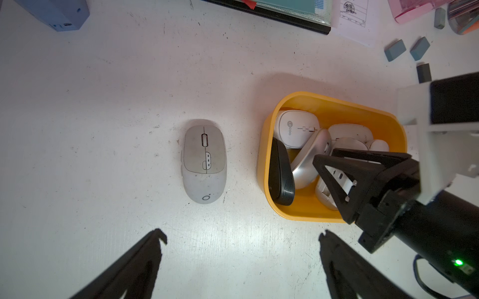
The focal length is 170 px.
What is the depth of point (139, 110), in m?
0.24
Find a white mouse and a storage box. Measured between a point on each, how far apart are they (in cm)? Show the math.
White mouse: at (203, 154), depth ≈ 22.8 cm
Storage box: at (335, 111), depth ≈ 26.0 cm
Difference across the image ≈ 20.6 cm
Depth difference = 26.0 - 22.8 = 3.2 cm
Straight-line distance = √(difference across the image² + depth difference²) = √(20.6² + 3.2²) = 20.8 cm
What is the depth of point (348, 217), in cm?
18.8
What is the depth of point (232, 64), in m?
0.27
